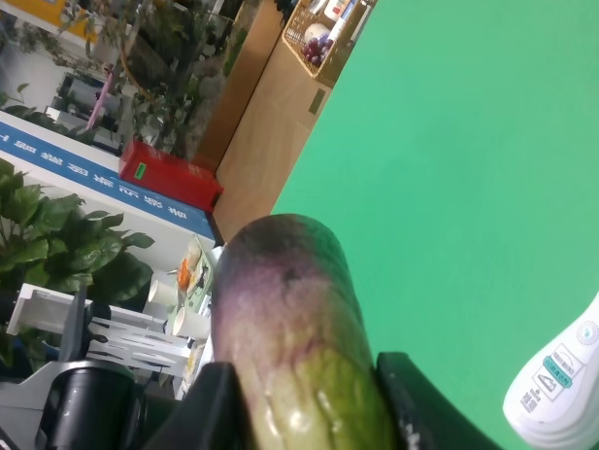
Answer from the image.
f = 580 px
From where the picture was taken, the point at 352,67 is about 28 inches away.
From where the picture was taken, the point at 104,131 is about 148 inches away.
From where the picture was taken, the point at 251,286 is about 5 inches away.
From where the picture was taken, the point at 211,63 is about 140 inches away.
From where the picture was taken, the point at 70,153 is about 119 inches away.
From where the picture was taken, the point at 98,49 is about 143 inches away.
